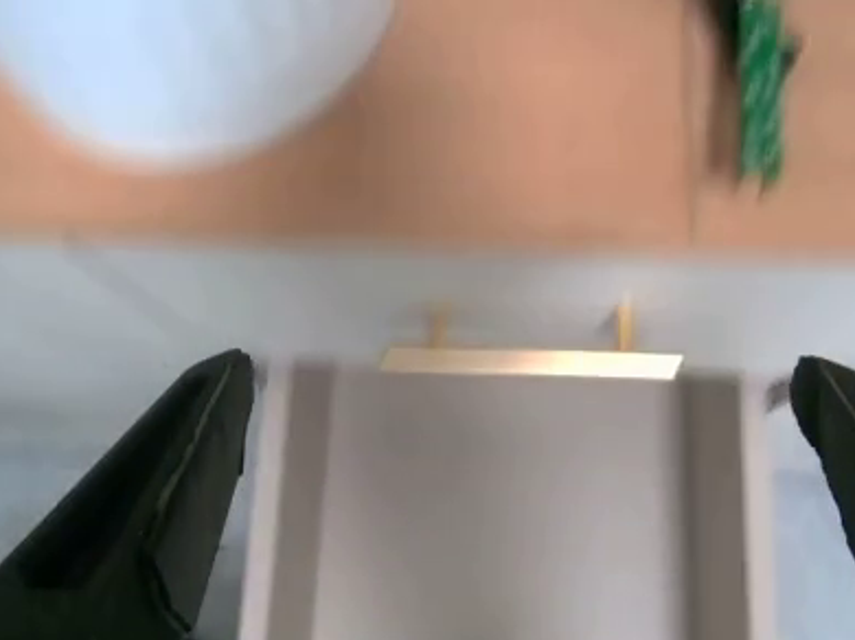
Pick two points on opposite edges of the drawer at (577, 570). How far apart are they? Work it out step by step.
Real size ~ 37.7 cm
Endpoints: (245, 568), (771, 572)
Apparent size = sqrt((771 - 245)**2 + (572 - 568)**2) = 526 px
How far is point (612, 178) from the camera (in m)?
0.239
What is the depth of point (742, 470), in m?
0.535
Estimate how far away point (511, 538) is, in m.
0.617
